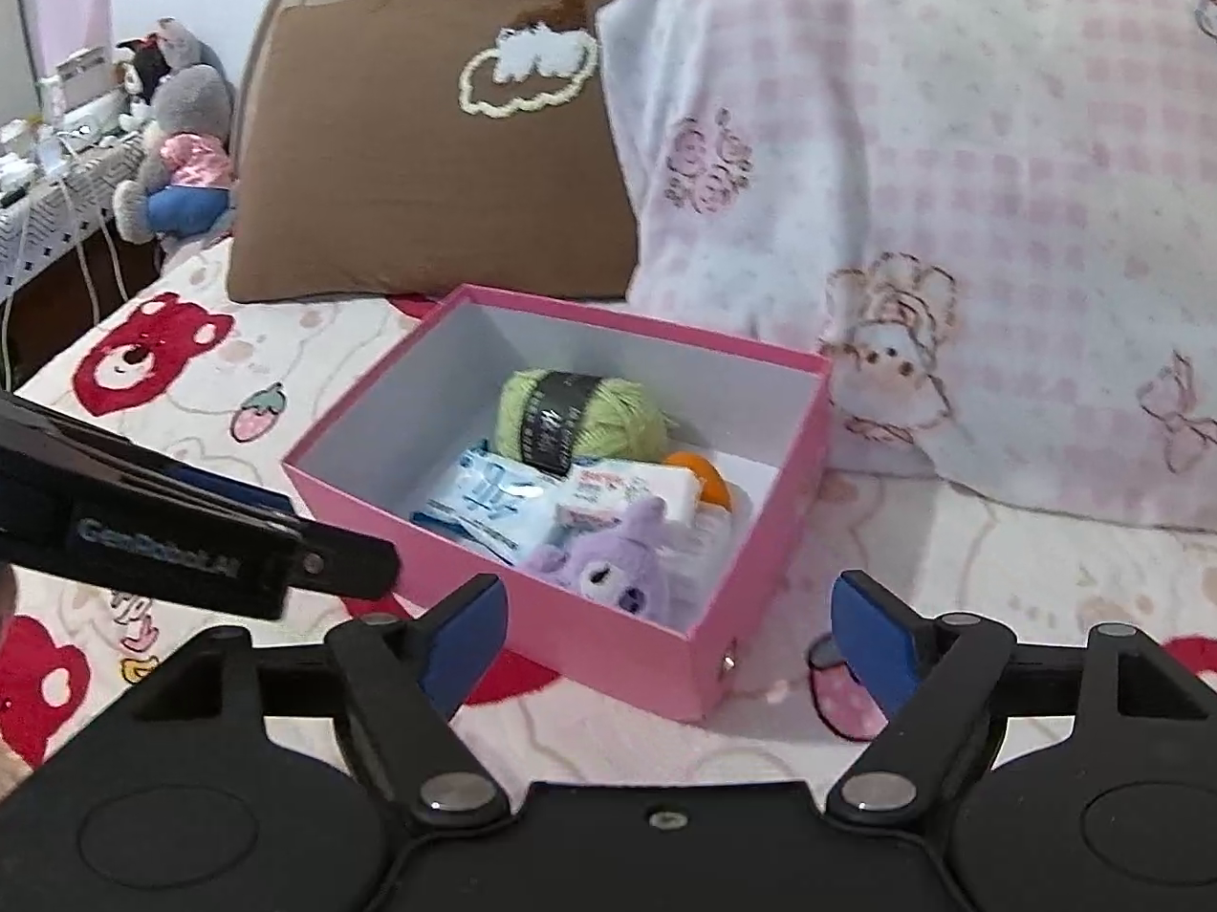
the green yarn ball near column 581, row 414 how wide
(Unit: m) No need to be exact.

About 0.06 m, judging by the image.

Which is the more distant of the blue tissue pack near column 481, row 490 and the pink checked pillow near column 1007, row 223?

The blue tissue pack, by depth.

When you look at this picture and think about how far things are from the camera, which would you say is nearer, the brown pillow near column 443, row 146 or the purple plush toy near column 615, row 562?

It's the purple plush toy.

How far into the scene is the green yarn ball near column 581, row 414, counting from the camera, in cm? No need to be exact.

That's 47 cm.

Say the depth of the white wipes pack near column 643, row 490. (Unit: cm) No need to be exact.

Around 43 cm.

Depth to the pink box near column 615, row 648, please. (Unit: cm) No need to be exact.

Approximately 34 cm.

